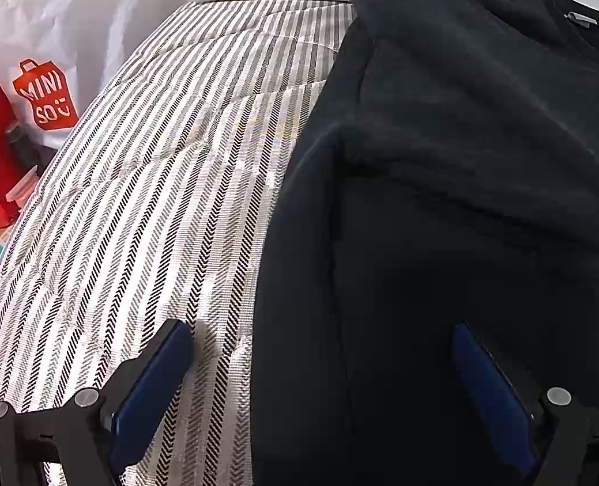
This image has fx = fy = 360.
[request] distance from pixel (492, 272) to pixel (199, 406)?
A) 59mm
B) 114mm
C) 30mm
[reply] B)
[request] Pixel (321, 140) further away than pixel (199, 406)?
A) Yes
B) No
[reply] A)
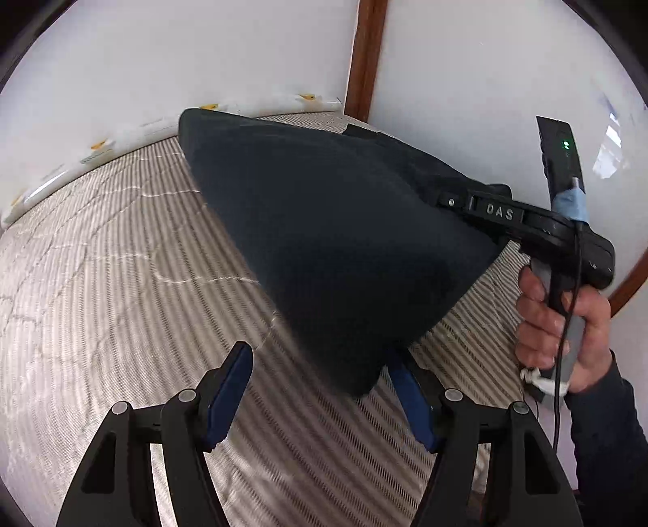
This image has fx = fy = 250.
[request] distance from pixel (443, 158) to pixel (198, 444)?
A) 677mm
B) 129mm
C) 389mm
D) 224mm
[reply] A)
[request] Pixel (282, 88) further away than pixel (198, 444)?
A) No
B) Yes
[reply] B)
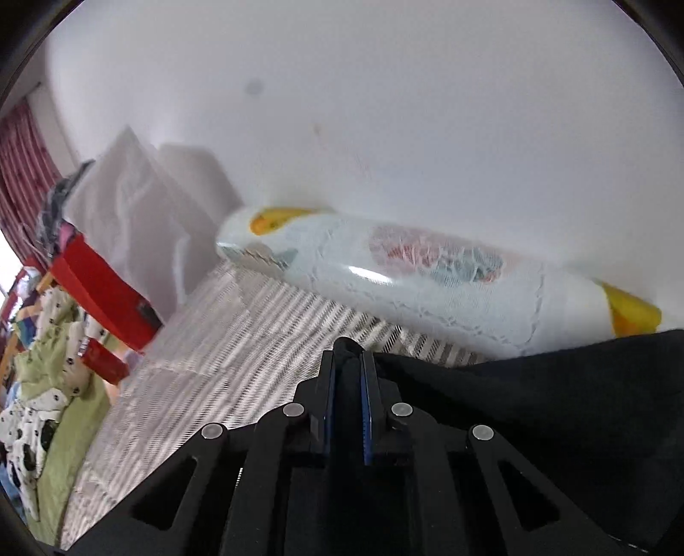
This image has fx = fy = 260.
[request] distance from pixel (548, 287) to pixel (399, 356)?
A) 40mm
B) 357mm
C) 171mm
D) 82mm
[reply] D)
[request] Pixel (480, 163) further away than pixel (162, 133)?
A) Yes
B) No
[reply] B)
